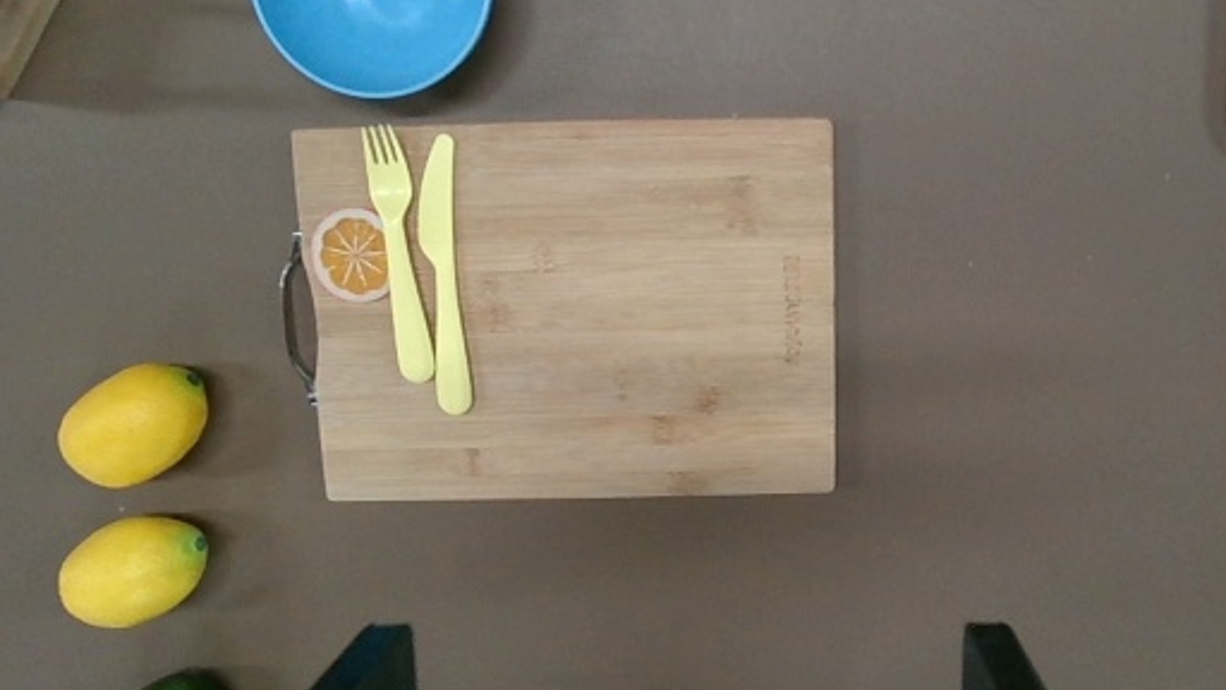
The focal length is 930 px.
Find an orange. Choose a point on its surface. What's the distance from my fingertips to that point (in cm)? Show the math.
Where the fingertips would meet: at (691, 644), depth ≈ 16.4 cm
Orange: at (346, 264), depth ≈ 56.7 cm
Ahead = object depth − fingertip depth = 56.7 − 16.4 = 40.3 cm
Right of the fingertips ≈ -23.7 cm
Down from the fingertips ≈ -8.0 cm
Distance = √(ahead² + right² + down²) = √(40.3² + (-23.7)² + (-8.0)²) = 47.4 cm
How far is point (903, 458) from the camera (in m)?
0.606
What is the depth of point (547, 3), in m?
0.558
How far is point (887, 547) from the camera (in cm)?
61.6
